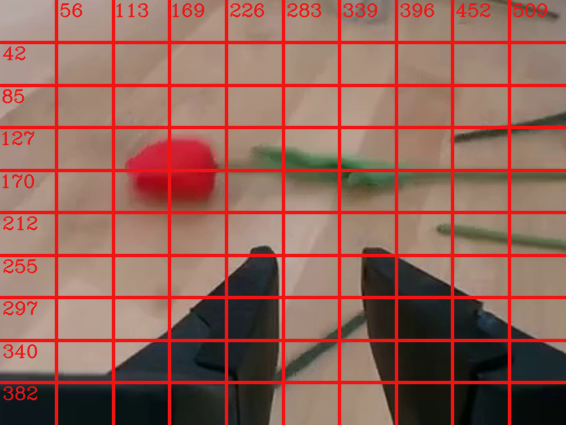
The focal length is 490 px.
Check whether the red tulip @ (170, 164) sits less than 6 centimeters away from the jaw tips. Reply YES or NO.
NO
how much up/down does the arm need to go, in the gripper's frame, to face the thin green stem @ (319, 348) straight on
down 8.9 centimeters
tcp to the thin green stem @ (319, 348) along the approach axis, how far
approximately 9.2 centimeters
